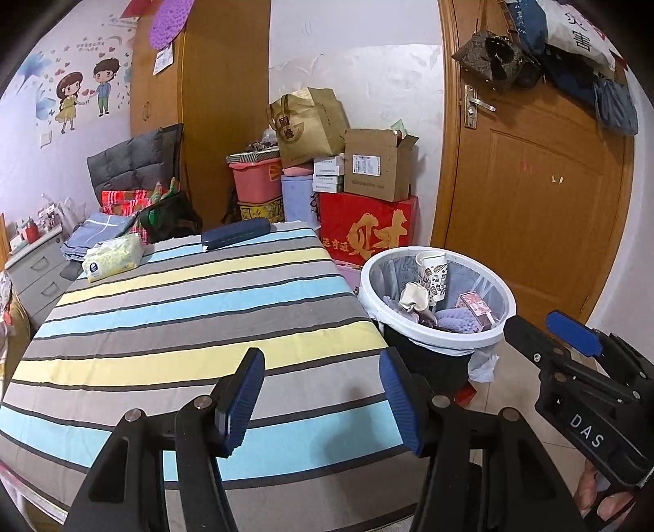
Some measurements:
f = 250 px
what's the real distance the striped table at (184,310) to the wooden door at (531,196)
Give it in cm. Digits only. 109.0
Could you estimate how far the wooden door at (531,196) is from the camera in cm? Digits only. 65.6
How far does the camera sit from the tissue pack at (112,257) in cm? Digits only. 35.6
Which of the two, the white-rimmed trash bin at (437,335) or the red carton at (368,228), is further from the camera? red carton
what depth is point (163,116) at
Give it in cm. Digits only. 77.3
Say the depth of the dark blue case at (235,233). Give it in cm. Digits only. 46.0
Depth estimate for the striped table at (184,310), please. Give it in cm. Digits only. 29.2
quick q: point (250,495) under 30 centimetres from the cam? Reply YES or NO. YES
